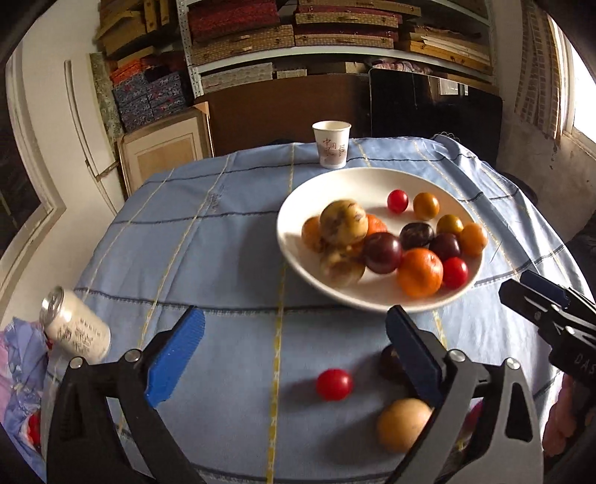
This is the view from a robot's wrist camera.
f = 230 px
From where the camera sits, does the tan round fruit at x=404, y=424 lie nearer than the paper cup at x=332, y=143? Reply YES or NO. YES
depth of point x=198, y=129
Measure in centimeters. 104.0
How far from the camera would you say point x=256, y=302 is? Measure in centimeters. 22.9
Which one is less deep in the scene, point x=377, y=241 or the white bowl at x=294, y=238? point x=377, y=241
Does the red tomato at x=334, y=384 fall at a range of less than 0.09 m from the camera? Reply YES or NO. NO
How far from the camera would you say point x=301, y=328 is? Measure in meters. 0.204
